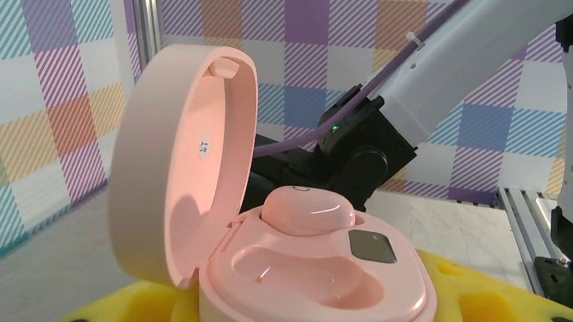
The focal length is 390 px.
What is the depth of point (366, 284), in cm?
6.2
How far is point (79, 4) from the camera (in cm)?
66.3
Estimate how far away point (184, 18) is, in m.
0.806
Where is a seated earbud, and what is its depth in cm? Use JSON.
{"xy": [307, 210], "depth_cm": 8.0}
